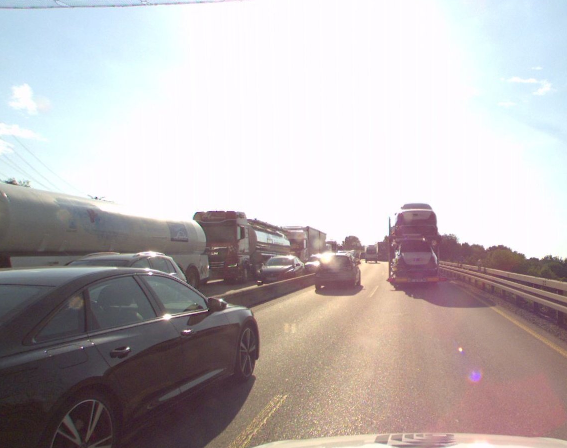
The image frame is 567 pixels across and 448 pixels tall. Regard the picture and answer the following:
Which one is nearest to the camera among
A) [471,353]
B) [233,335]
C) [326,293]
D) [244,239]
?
[233,335]

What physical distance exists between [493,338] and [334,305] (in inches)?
268

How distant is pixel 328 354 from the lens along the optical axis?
735 centimetres

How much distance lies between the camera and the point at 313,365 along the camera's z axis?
6.77 metres

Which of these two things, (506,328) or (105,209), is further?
(105,209)

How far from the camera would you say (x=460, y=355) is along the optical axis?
6596 mm

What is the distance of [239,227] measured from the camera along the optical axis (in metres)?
26.1

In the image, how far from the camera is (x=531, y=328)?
852 centimetres

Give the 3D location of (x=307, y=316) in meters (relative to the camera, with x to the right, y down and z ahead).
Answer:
(0.66, 2.25, 12.10)

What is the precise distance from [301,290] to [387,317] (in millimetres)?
9695

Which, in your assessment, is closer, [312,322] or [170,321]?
[170,321]

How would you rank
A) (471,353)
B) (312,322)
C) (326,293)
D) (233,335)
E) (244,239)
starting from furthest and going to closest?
(244,239)
(326,293)
(312,322)
(471,353)
(233,335)

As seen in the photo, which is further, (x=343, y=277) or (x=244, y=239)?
(x=244, y=239)

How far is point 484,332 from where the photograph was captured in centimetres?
850

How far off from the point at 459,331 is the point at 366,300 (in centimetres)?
699

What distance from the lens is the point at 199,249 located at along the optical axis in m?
22.0

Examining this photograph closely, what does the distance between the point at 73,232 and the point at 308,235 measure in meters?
31.7

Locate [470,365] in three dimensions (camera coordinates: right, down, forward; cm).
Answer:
(248, 187, 602)

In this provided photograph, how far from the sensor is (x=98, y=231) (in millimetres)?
15258

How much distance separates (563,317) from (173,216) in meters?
15.2

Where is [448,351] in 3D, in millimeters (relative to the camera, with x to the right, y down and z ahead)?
(2507, 1922, 6963)

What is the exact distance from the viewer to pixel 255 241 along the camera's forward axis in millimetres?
29559

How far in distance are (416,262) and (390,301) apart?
4925 mm
